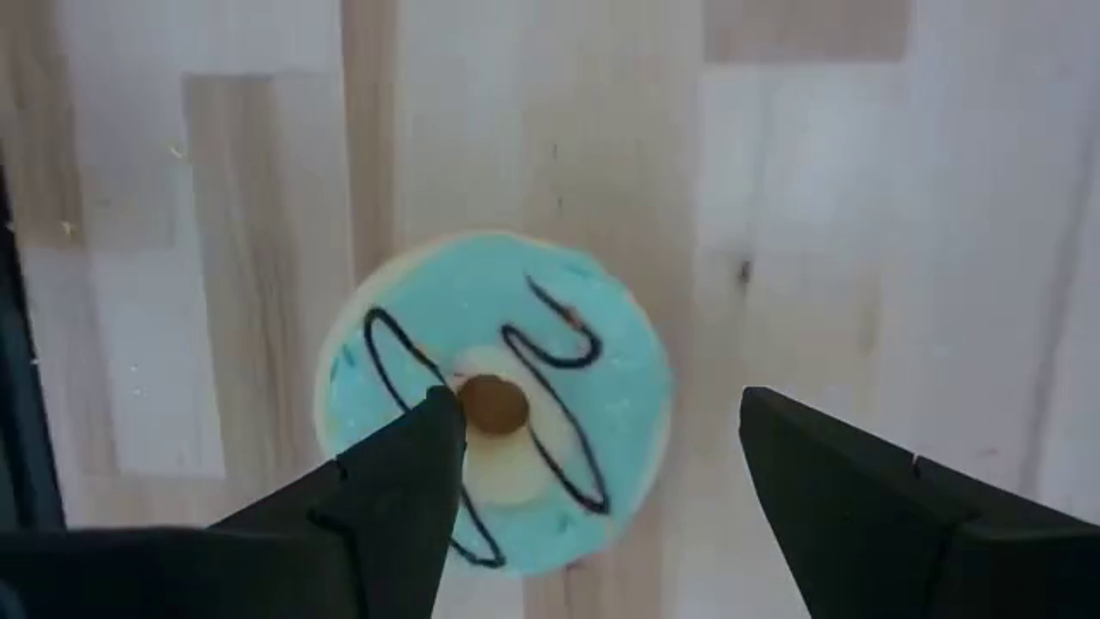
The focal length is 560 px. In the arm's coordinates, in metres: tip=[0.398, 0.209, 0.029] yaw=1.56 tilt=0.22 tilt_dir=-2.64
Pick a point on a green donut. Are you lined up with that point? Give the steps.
Green donut: at (495, 420)
Where the gripper would land: (607, 398)
Gap right in the image ≈ -0.024 m
Gap up in the image ≈ -0.007 m
Image right, in the arm's axes = (cos(yaw), sin(yaw)) = (cos(1.56), sin(1.56)) = (0.011, 1.000)
Image up, in the arm's axes = (-sin(yaw), cos(yaw)) = (-1.000, 0.011)
Move = gap right * image right + gap up * image up = -0.024 * (0.011, 1.000) + (-0.007) * (-1.000, 0.011) = (0.007, -0.024) m
Goal = tip + move = (0.398, 0.209) + (0.007, -0.024) = (0.405, 0.185) m
Distance to move = sqrt(0.007^2 + (-0.024)^2) = 0.025 m
Lined up (within 0.02 m)? 0.025 >= 0.02, so no
